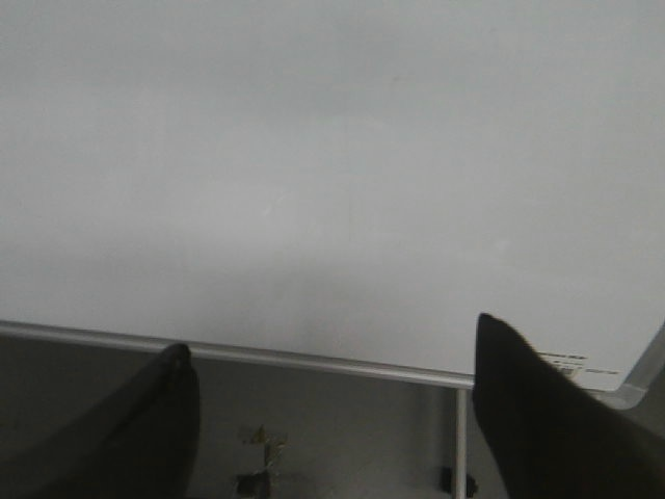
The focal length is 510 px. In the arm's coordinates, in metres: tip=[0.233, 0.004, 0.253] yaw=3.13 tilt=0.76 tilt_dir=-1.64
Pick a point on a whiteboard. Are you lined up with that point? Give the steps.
Whiteboard: at (338, 179)
Going straight down, the gripper lands at: (318, 449)
Offset right in the image ≈ 0.009 m
Offset up in the image ≈ 0.145 m
Image right, in the arm's axes = (cos(yaw), sin(yaw)) = (cos(3.13), sin(3.13)) = (-1.000, 0.012)
Image up, in the arm's axes = (-sin(yaw), cos(yaw)) = (-0.012, -1.000)
Move = offset right × image right + offset up × image up = 0.009 × (-1.000, 0.012) + 0.145 × (-0.012, -1.000) = (-0.011, -0.145) m
Goal = tip + move = (0.233, 0.004) + (-0.011, -0.145) = (0.222, -0.141) m
Length of the move = √((-0.011)² + (-0.145)²) = 0.145 m
Lined up (within 0.02 m)? 0.145 ≥ 0.02, so no
